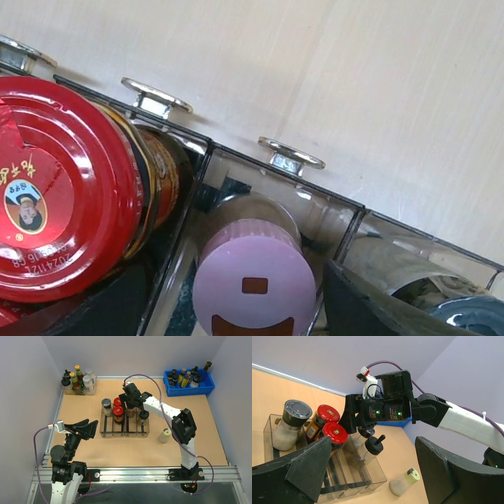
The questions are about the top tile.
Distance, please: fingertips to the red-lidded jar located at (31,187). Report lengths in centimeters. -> roughly 7.7cm
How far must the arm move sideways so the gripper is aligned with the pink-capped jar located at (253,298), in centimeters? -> right 0.8cm
